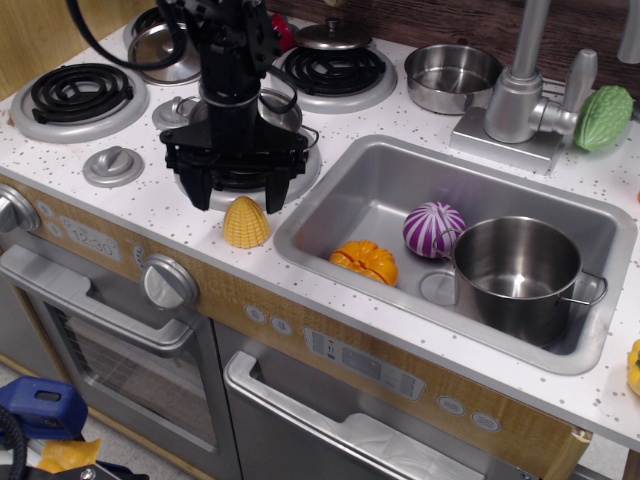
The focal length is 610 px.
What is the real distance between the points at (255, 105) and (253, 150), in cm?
3.2
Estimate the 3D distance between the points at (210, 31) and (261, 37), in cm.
3.1
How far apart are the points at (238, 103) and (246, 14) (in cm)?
6.1
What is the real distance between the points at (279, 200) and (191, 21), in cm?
14.6
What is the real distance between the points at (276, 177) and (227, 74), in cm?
8.9
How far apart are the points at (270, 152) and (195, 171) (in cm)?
5.7
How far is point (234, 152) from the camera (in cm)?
41.8
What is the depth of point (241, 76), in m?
0.370
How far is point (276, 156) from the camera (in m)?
0.432
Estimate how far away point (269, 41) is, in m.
0.373
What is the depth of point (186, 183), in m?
0.441
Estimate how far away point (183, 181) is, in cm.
43.9
